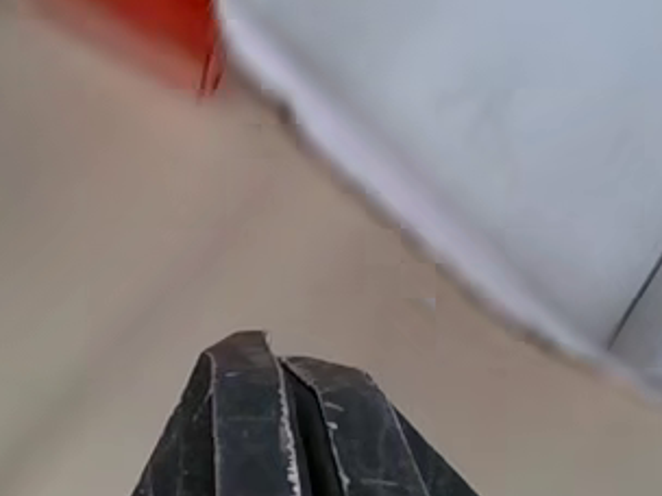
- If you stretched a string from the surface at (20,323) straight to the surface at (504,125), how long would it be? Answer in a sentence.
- The segment joining the surface at (20,323) and the surface at (504,125) has a length of 107 millimetres.
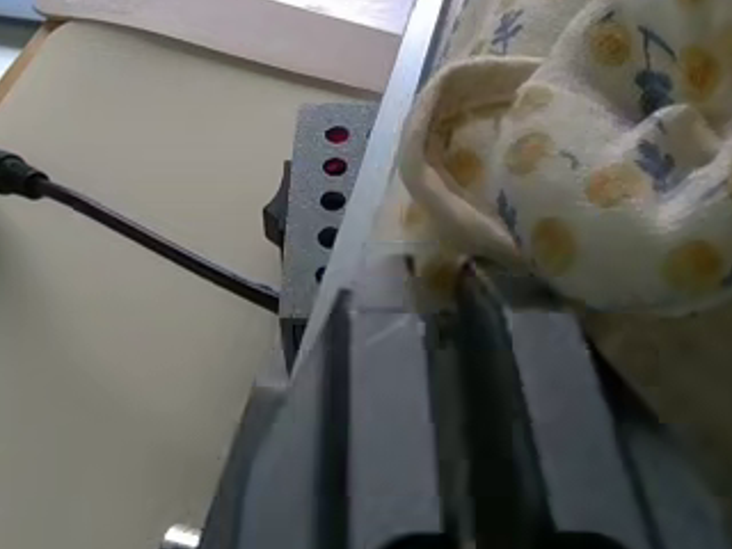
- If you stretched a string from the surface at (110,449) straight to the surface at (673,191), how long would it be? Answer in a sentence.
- The segment joining the surface at (110,449) and the surface at (673,191) has a length of 159 millimetres.
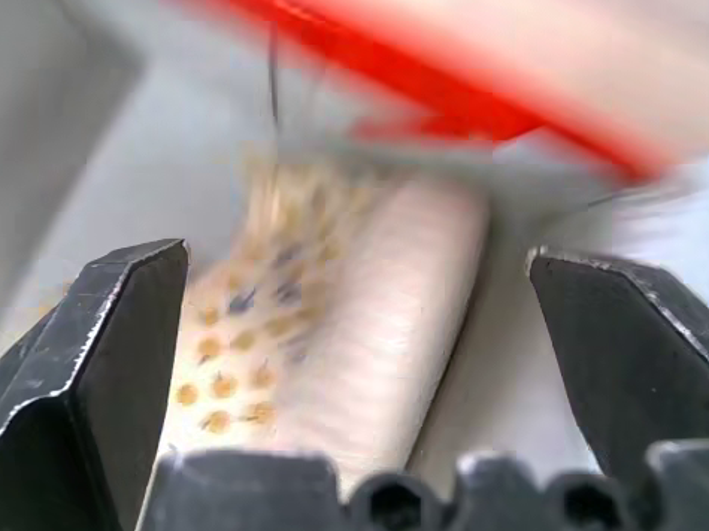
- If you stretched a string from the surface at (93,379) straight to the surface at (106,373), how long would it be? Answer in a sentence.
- The segment joining the surface at (93,379) and the surface at (106,373) has a length of 3 millimetres.
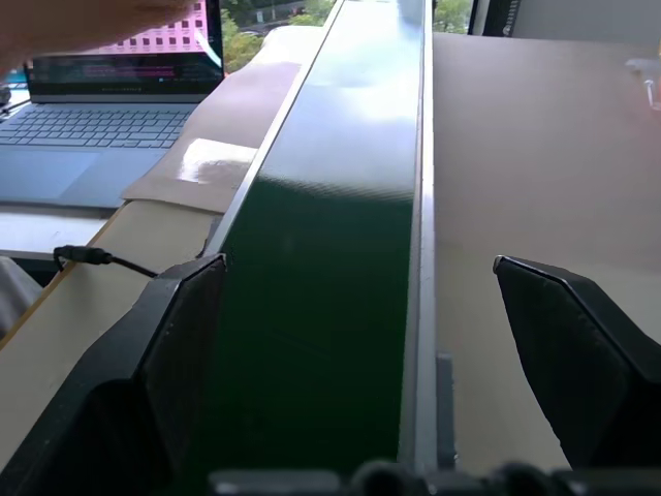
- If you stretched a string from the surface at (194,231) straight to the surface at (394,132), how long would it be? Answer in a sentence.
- The segment joining the surface at (194,231) and the surface at (394,132) has a length of 148 millimetres.
